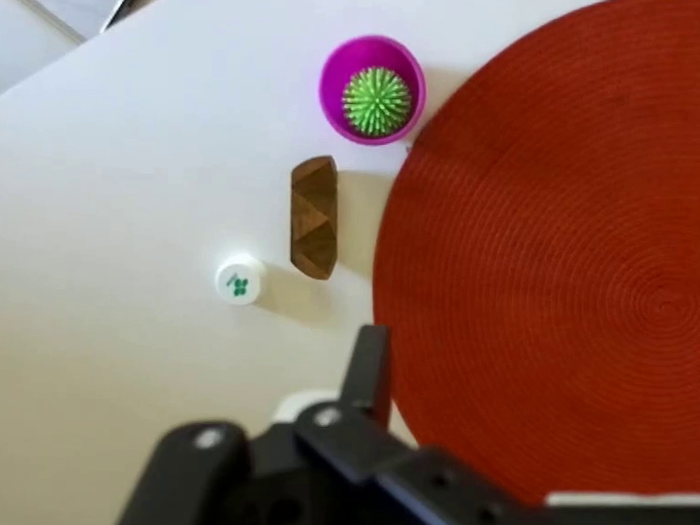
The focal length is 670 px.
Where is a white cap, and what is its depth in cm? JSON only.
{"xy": [240, 273], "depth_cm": 41.4}
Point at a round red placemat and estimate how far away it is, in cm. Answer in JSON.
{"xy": [689, 180], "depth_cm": 40.2}
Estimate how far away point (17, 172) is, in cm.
42.2
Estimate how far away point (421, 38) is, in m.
0.39
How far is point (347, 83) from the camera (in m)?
0.38
